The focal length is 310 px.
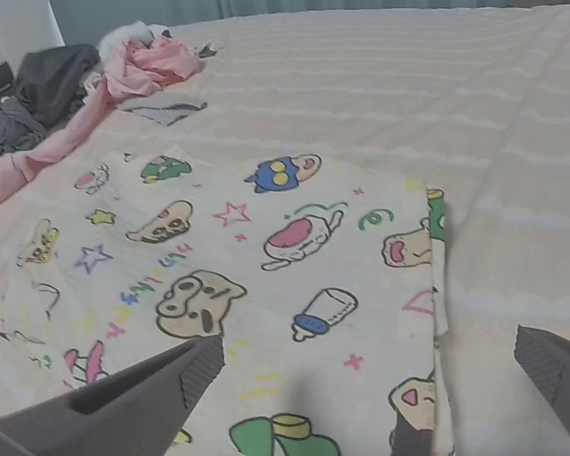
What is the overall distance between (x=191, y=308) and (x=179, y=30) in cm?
138.0

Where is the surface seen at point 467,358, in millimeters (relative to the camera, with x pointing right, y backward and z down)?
(94, -146, 74)

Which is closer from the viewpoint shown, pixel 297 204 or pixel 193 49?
pixel 297 204

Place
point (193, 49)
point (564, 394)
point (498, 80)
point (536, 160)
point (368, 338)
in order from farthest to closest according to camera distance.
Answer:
point (193, 49)
point (498, 80)
point (536, 160)
point (368, 338)
point (564, 394)

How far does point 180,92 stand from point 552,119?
58.8 cm

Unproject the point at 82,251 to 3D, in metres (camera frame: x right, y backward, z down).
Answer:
(-0.136, -0.200, 0.019)

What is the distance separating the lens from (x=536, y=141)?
0.24 meters

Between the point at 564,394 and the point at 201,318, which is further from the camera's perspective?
the point at 201,318

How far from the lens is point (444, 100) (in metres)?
0.34

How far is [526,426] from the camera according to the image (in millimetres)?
113

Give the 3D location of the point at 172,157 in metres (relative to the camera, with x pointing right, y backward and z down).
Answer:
(-0.120, -0.323, -0.070)

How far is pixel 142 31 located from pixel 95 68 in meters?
0.18

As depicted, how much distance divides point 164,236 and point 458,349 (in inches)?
7.97

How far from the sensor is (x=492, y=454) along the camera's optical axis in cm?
11.2

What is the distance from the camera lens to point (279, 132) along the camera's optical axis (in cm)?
35.7

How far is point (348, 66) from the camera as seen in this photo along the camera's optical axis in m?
0.48

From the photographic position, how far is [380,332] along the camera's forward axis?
0.14 m

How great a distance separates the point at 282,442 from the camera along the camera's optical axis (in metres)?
0.12

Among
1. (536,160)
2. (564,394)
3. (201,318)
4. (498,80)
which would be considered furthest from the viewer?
(498,80)

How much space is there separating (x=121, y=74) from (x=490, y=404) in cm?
65.7

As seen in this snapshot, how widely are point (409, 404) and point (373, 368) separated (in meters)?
0.02

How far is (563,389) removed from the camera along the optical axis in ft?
0.19
